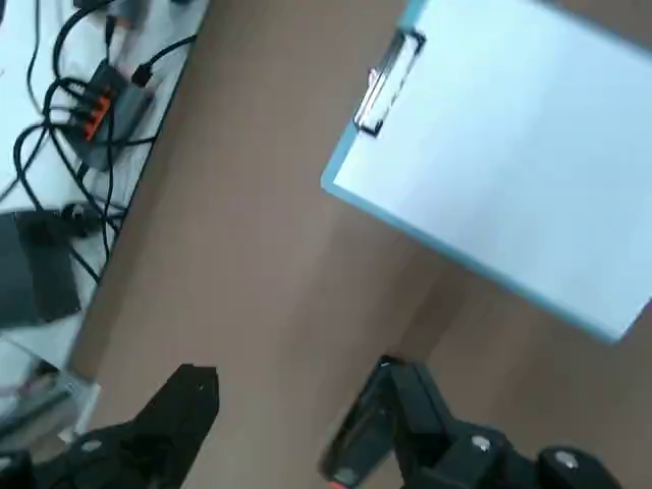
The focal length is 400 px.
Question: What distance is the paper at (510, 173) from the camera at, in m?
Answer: Roughly 0.347 m

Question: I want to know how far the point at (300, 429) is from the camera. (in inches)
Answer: Roughly 16.2 in

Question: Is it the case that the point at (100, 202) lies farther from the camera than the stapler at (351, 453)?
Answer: Yes

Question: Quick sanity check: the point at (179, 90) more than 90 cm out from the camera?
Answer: No

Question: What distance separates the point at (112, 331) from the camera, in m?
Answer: Roughly 0.430 m

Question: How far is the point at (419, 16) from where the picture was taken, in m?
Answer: Roughly 0.341 m

